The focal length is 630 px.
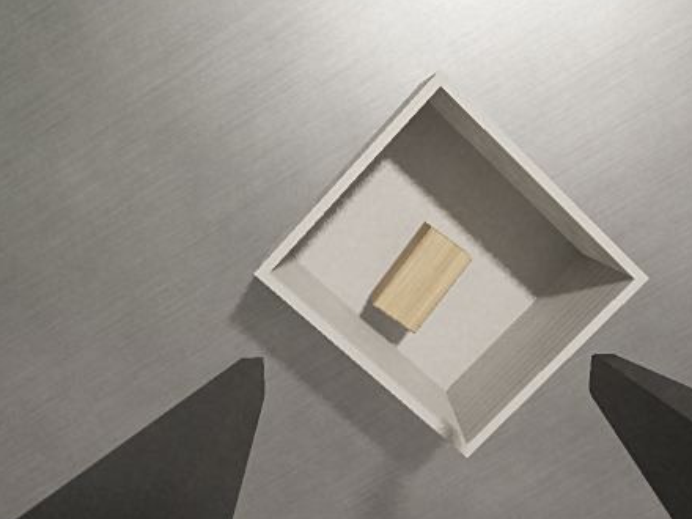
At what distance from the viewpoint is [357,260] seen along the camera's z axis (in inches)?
10.01

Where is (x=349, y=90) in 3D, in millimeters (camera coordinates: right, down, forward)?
(2, -66, 244)

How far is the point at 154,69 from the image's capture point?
24.3 cm

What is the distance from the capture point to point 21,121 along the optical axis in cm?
24.6

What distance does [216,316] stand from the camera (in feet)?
0.858

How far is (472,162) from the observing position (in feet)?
0.810

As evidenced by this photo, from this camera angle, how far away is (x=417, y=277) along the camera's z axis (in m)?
0.235

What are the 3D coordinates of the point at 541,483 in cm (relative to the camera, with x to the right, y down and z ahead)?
(8.8, 10.1, 27.7)

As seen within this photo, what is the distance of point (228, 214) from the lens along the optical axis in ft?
0.832

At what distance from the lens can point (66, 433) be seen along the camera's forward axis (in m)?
0.271

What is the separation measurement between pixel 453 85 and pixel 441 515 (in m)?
0.189
